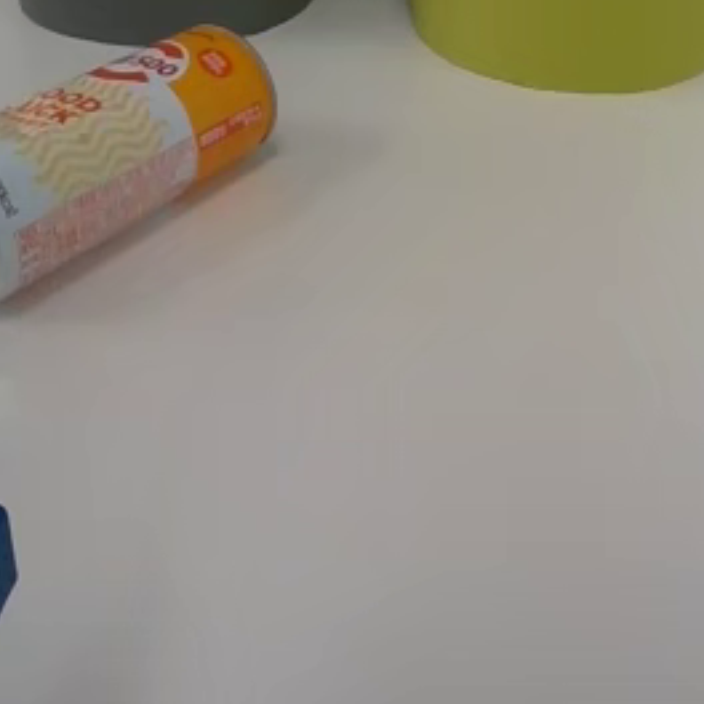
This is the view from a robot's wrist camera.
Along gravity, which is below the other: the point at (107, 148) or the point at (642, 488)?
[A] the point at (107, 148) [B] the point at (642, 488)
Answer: B
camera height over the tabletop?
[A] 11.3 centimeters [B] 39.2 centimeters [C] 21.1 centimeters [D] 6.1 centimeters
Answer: C
